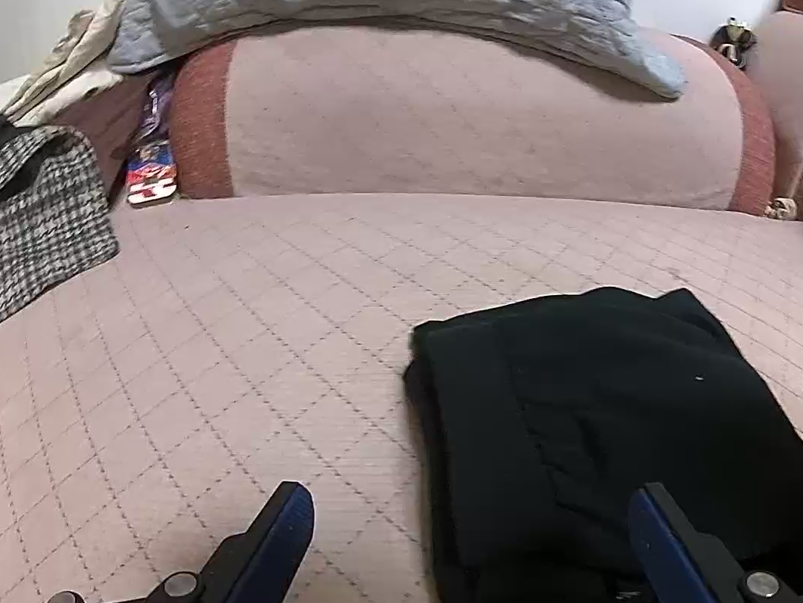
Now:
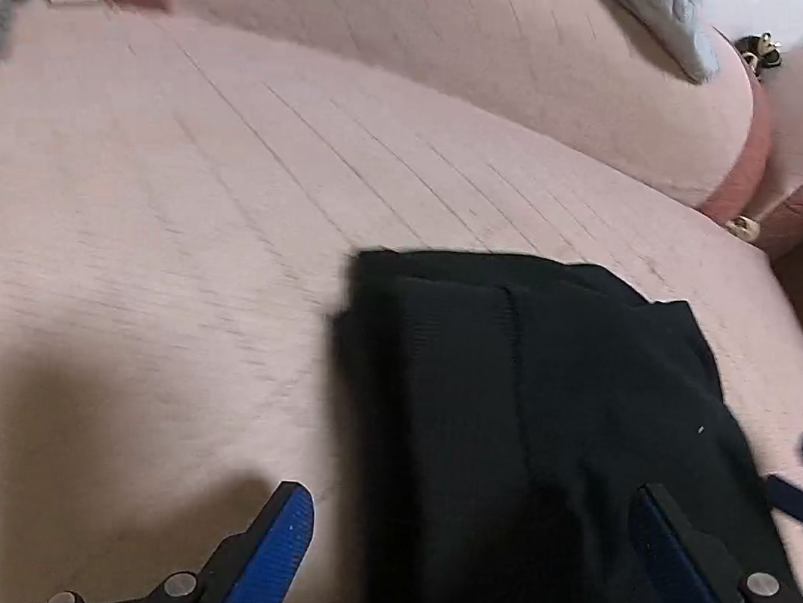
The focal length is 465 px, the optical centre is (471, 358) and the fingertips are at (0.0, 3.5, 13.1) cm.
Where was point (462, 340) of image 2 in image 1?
[470, 358]
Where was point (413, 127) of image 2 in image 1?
[445, 231]
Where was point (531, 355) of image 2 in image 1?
[520, 357]
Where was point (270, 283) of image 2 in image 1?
[358, 362]
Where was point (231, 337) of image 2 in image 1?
[338, 398]
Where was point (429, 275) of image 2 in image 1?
[446, 327]
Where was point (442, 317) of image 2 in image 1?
[451, 352]
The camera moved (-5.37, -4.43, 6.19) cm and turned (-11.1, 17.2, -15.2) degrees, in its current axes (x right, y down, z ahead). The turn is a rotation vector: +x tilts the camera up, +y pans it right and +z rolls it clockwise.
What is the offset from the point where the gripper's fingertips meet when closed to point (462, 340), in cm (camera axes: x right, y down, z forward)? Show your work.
In image 1: (470, 358)
Lens distortion: small
Without the rotation = (470, 358) rotated by (11.1, -17.2, 15.2) degrees = (338, 245)
Disparity in x = 338 - 462 = -124 px
Pixels from centre = 338 - 471 = -133 px
Depth = (focal length * move right - pixels from centre * move ahead) / disparity = (465 * (-5.37) - (-133) * 6.19) / (-124) = (-2497.05 - (-823.27)) / (-124) = -1673.78 / (-124) = 13.5 cm
Right of the camera = (x - centre x) * depth / focal length = (462 - 471) * 13.5 / 465 = -0.3 cm
Down from the camera = (y - centre y) * depth / focal length = (340 - 358) * 13.5 / 465 = -0.5 cm
Offset = (right, down, depth) - fingertips = (-0.3, -0.5, 13.5) - (0.0, 3.5, 13.1) = (-0.3, -4.0, 0.4) cm
Between the fingers? no
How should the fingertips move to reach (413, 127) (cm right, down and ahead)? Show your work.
In image 1: (445, 231)
Lens distortion: too large to triangulate
Depth ≈ 28.1 cm
Right of the camera ≈ -3.9 cm
Down from the camera ≈ -15.4 cm
Offset = (right, down, depth) - fingertips = (-3.9, -15.4, 28.1) - (0.0, 3.5, 13.1) = (-3.9, -18.9, 15.0) cm
Between the fingers? no
